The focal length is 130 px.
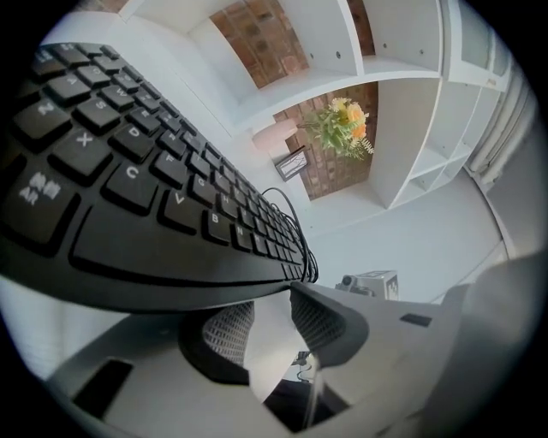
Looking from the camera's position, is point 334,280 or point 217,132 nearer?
point 217,132

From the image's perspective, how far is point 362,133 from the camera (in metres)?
0.219

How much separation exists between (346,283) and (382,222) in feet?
2.061

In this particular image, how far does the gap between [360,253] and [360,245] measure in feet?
0.139

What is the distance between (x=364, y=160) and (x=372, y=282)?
801 millimetres

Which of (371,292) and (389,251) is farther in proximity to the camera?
(389,251)

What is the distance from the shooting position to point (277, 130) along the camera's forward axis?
11.82 inches

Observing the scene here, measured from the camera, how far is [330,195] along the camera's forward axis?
79.5 centimetres

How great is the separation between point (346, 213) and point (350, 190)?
0.541 feet

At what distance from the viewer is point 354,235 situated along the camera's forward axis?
646 mm

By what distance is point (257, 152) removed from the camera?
1.085 feet

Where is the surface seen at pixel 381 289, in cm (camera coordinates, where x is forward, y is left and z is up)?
(14.0, -15.5, -10.4)

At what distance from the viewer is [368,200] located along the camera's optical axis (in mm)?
675

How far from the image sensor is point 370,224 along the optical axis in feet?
2.058

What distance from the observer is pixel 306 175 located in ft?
2.425

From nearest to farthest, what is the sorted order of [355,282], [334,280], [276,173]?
[355,282] → [276,173] → [334,280]

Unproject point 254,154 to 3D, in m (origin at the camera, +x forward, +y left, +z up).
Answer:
(0.309, 0.049, 0.161)

